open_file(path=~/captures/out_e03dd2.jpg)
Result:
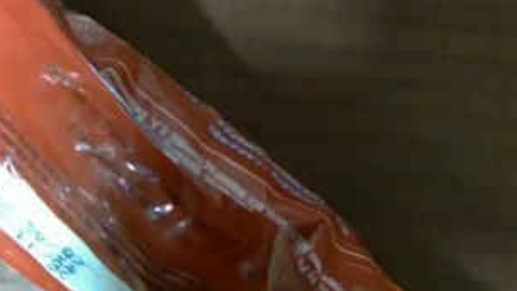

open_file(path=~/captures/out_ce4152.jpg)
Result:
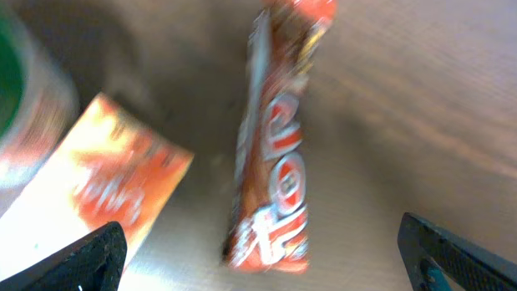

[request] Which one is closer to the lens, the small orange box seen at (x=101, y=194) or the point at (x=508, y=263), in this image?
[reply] The point at (x=508, y=263).
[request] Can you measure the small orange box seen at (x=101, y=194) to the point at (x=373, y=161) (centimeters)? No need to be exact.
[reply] 18cm.
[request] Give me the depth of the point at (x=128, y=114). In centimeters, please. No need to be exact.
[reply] 15cm.
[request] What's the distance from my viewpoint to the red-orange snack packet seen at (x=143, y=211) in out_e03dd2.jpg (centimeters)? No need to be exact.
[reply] 9cm.
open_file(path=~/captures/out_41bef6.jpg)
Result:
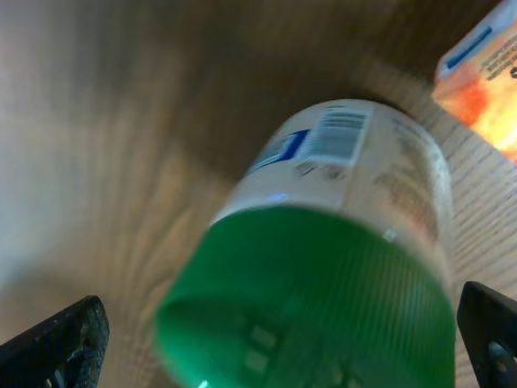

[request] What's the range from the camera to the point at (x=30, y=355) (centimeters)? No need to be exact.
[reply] 7cm.
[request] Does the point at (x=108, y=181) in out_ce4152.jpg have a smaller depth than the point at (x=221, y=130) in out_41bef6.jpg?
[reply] Yes.
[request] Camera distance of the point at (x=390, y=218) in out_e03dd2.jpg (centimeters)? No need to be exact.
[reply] 11cm.
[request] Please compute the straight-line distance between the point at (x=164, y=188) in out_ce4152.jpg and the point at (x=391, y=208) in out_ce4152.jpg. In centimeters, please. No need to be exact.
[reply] 17cm.
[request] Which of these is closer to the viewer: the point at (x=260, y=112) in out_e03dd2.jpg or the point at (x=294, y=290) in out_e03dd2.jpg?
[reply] The point at (x=294, y=290) in out_e03dd2.jpg.
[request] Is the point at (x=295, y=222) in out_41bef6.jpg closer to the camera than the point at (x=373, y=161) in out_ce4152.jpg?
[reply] Yes.
